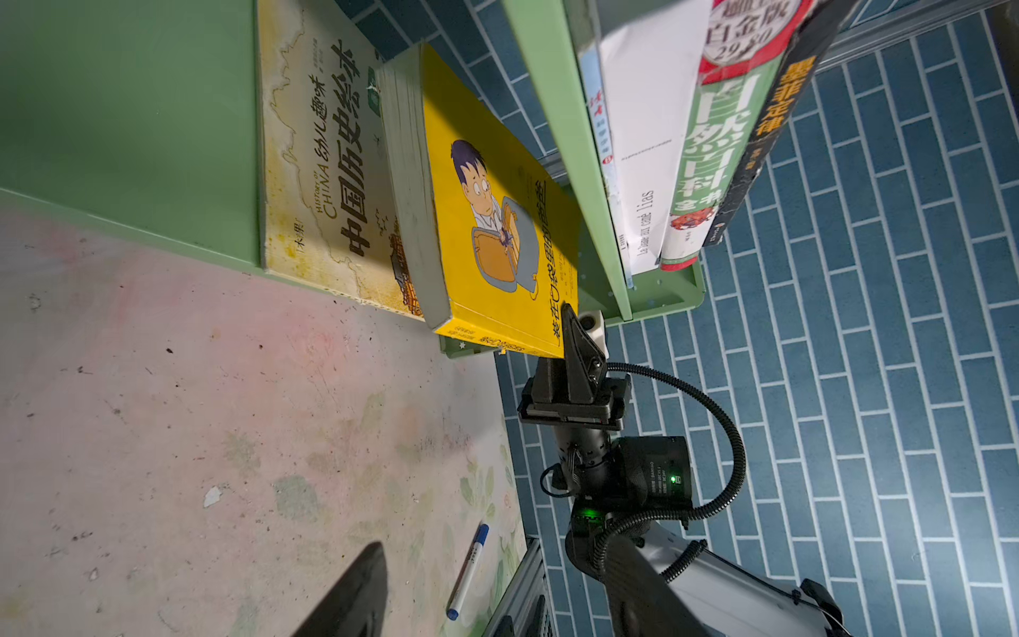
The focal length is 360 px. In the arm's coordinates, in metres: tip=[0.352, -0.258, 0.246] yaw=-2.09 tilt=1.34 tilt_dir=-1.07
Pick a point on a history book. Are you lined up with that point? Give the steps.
History book: at (320, 182)
Spot straight below the gripper: (53, 564)
Offset right in the picture ≈ -0.015 m (measured parallel to the ground, though from here the point appears right of the landing spot)
Offset up in the picture ≈ 0.177 m
Picture right, in the arm's axes = (cos(yaw), sin(yaw)) = (cos(-2.09), sin(-2.09)) = (-0.496, -0.868)
Picture up, in the arm's axes = (-sin(yaw), cos(yaw)) = (0.868, -0.496)
Move = offset right × picture right + offset up × picture up = -0.015 × (-0.496, -0.868) + 0.177 × (0.868, -0.496) = (0.161, -0.075) m
Goal = tip + move = (0.352, -0.258) + (0.161, -0.075) = (0.513, -0.333) m
Distance to move = √(0.161² + (-0.075)²) = 0.178 m
Lined up (within 0.02 m)? 0.178 ≥ 0.02, so no
